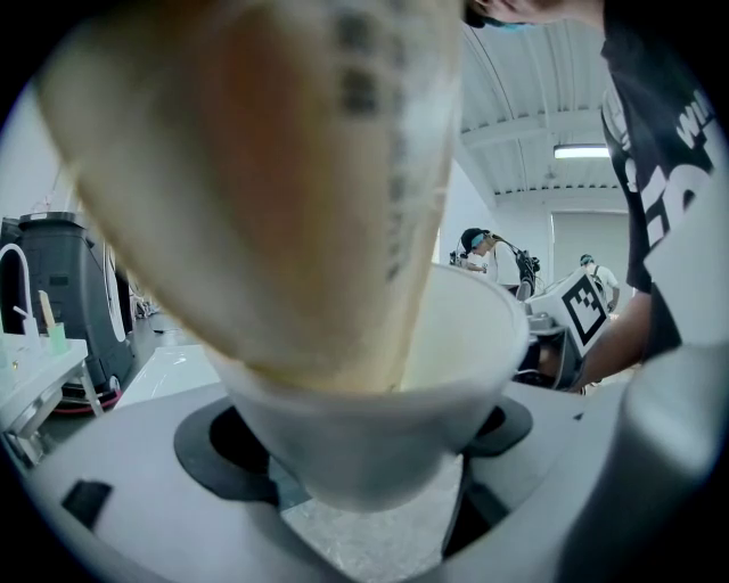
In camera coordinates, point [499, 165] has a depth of 1.845 metres.
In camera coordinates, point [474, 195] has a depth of 2.984 metres.
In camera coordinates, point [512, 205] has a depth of 2.478 metres.
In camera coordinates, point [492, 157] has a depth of 1.717 metres.
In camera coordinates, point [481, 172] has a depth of 1.961 metres.
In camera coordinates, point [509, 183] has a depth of 2.211 metres.
